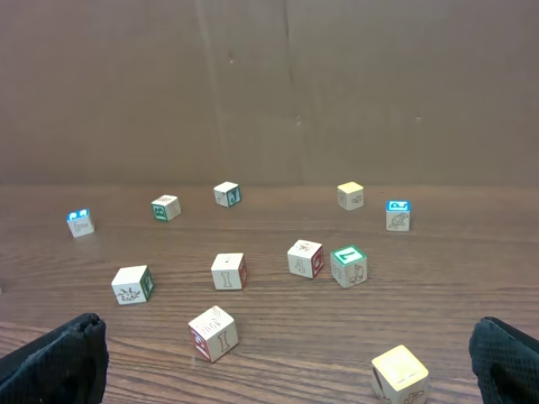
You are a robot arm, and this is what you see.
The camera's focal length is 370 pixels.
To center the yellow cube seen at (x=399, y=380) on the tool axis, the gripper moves 2.7 in right and 5.7 in down.
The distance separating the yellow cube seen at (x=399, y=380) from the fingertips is 7.6 in.
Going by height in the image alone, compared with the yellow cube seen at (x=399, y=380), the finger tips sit higher.
